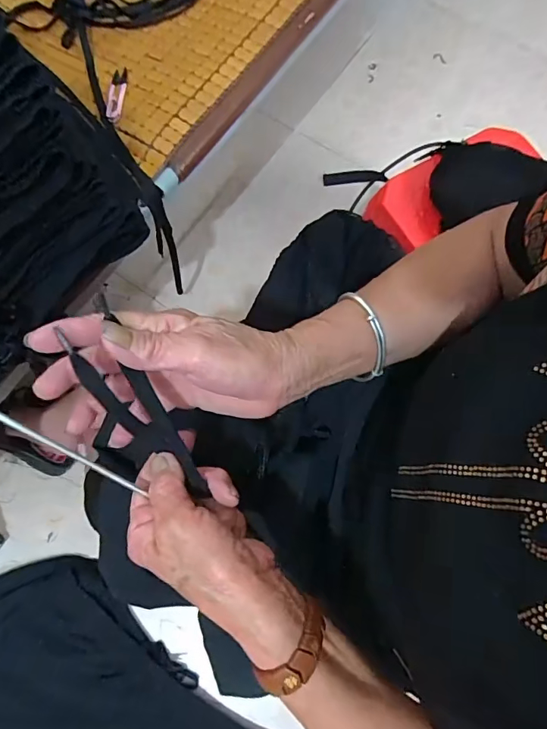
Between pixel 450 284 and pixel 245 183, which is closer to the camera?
pixel 450 284

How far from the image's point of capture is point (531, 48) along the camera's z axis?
111.0 centimetres

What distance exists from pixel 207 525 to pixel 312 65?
1.042m

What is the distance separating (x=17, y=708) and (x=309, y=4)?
1.174m

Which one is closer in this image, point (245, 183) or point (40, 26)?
point (40, 26)

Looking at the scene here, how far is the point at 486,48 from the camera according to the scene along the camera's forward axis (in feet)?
3.716

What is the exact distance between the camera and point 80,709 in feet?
2.241

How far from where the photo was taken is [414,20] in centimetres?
110.5

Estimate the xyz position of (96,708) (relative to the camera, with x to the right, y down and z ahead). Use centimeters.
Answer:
(-27.7, 53.6, 68.4)

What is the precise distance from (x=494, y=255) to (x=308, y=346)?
0.146m

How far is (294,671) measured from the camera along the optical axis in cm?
22.7

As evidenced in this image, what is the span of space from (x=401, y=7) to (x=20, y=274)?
3.566 ft

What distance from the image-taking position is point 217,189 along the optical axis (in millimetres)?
1043

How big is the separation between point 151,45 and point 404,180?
0.427 meters

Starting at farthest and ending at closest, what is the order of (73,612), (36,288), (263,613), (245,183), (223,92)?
1. (245,183)
2. (73,612)
3. (223,92)
4. (36,288)
5. (263,613)

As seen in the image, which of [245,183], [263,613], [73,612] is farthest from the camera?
[245,183]

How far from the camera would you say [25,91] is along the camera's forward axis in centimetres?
38.1

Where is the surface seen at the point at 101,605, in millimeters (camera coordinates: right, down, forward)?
(-291, 408, 746)

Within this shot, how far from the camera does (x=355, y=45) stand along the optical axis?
1.045 m

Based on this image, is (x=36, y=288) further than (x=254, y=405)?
Yes

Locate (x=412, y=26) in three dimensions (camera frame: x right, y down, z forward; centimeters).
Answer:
(32.2, -78.8, 110.3)

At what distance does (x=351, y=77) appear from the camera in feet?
3.592

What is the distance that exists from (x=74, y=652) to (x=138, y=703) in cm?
13.0
